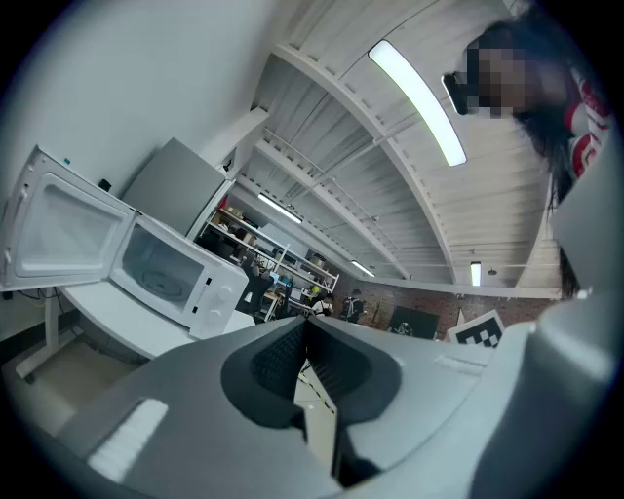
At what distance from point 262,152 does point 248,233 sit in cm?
182.6

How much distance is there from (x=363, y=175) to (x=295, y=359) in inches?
87.39

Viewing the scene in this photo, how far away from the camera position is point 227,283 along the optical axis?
35.8cm

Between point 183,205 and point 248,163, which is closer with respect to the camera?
point 183,205

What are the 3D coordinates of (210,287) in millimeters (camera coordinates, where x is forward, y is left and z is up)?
(347, 274, -106)

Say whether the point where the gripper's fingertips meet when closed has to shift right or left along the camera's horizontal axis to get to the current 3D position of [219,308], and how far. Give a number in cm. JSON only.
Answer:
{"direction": "left", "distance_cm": 25.2}

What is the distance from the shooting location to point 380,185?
1887 mm

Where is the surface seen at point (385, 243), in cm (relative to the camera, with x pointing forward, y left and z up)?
(309.0, -166.4, 10.9)

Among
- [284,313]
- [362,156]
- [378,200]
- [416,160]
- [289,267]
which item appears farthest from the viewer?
[289,267]

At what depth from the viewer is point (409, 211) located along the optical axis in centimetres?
202.2

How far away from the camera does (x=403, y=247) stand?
2.919m

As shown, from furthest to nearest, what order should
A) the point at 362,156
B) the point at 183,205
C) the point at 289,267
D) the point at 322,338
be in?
the point at 289,267 > the point at 362,156 > the point at 183,205 > the point at 322,338

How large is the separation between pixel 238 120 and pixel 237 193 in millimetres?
2158

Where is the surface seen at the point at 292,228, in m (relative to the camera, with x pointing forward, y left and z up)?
(3.723, 0.468, 0.500)

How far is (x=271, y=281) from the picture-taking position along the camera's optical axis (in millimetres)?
2048

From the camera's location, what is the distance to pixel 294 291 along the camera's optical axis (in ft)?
9.998

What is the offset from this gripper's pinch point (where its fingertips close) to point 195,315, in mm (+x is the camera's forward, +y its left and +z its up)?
(209, 322, -130)

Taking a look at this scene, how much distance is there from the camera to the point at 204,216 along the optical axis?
725mm

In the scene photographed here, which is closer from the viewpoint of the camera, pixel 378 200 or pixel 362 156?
pixel 362 156

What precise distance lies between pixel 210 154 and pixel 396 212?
264.7 centimetres

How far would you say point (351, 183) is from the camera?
2.093 metres

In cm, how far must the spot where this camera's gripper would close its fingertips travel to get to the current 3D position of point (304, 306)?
310.7

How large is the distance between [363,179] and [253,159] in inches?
78.32

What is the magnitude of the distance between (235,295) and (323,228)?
343.4cm

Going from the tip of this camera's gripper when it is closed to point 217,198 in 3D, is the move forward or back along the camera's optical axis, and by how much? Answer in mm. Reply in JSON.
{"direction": "forward", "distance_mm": 656}

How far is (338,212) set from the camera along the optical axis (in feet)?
8.472

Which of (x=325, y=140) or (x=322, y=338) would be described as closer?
(x=322, y=338)
